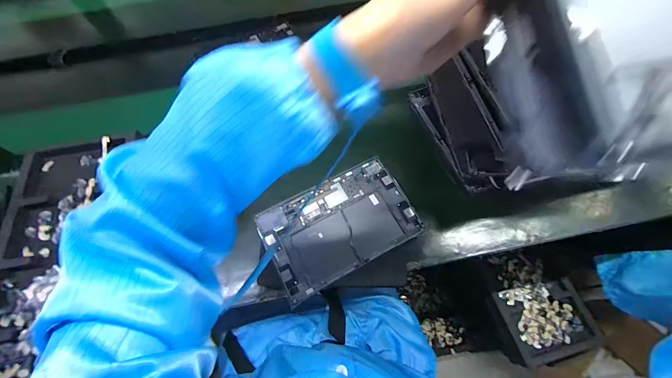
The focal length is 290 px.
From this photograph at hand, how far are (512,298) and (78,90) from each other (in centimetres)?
141.2

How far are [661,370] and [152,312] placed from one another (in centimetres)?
45.4

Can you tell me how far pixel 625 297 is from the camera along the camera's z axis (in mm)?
668

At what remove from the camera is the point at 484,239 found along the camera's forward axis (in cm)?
49.8

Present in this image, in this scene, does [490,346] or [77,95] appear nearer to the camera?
[77,95]

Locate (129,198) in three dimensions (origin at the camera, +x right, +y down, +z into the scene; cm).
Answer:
(-15.1, 0.7, 20.8)

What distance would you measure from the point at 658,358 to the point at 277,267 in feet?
1.48

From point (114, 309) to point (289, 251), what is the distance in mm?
297

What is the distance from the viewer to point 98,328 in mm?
192

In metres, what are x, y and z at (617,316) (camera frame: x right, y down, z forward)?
(0.794, 0.360, 0.804)

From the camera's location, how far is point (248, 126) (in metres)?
0.18

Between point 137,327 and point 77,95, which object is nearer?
point 137,327

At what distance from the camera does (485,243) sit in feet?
1.62

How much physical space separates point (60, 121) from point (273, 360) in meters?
0.99

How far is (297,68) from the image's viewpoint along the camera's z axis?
6.76 inches

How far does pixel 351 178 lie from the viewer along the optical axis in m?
0.54

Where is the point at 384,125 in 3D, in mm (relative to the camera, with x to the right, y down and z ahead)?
(114, -148, 666)

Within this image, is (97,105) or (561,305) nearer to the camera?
(561,305)

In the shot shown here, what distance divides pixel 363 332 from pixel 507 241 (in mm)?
301

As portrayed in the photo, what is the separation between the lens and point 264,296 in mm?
476

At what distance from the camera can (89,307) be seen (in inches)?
7.59

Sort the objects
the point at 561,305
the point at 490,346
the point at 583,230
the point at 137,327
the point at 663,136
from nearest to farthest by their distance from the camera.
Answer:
the point at 663,136, the point at 137,327, the point at 583,230, the point at 561,305, the point at 490,346

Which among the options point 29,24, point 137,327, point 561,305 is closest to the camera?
point 137,327
